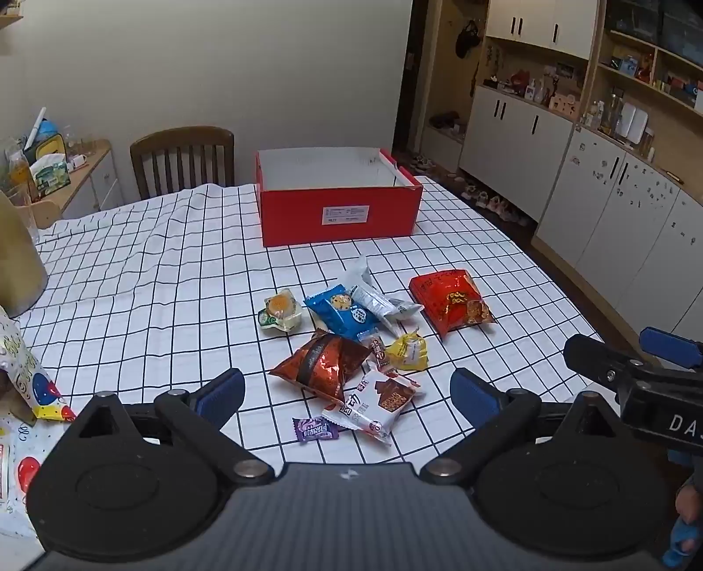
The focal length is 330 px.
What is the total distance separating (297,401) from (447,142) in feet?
9.82

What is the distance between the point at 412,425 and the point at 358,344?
0.363 ft

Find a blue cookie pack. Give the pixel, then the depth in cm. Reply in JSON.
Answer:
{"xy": [341, 310], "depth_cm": 40.2}

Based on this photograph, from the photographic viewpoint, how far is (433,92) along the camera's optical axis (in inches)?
107.49

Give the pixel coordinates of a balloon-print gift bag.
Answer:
(31, 378)

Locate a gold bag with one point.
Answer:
[18, 264]

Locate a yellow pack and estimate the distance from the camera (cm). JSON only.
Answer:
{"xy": [409, 352], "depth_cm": 37.2}

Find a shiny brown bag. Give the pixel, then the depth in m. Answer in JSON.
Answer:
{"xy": [321, 363], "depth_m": 0.332}

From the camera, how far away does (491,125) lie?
2.19 metres

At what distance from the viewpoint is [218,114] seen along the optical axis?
1.11 metres

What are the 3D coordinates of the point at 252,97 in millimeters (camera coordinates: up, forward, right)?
(784, 1114, -380)

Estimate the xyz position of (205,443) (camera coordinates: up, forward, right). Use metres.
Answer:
(-0.035, 0.066, -0.033)

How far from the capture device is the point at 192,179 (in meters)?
1.20

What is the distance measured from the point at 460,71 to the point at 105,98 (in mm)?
3046

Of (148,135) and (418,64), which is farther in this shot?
(418,64)

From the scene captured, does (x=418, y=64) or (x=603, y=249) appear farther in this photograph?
(x=418, y=64)

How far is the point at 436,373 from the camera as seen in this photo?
0.39 m

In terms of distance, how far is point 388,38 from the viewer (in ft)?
3.64

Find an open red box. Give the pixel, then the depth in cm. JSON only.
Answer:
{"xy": [338, 215], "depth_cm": 54.2}

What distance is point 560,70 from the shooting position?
1.68 meters

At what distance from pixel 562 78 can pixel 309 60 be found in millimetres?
2010

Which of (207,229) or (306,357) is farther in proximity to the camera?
(207,229)

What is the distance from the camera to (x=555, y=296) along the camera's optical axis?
526mm
